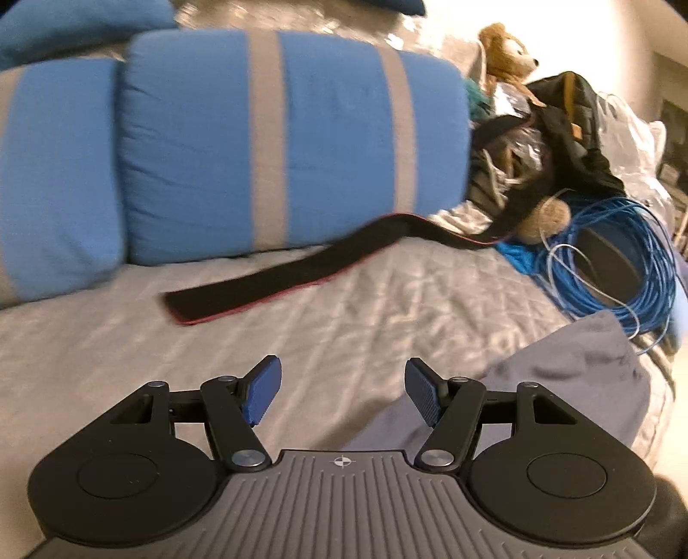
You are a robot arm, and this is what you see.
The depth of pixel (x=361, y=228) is 43.2 centimeters.
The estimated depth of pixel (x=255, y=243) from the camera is 39.7 centimeters.
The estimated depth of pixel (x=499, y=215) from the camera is 51.7 centimeters.
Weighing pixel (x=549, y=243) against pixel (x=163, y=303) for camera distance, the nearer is pixel (x=163, y=303).
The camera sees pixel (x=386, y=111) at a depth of 41.1 centimeters.
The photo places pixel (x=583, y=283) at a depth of 44.4 centimeters.
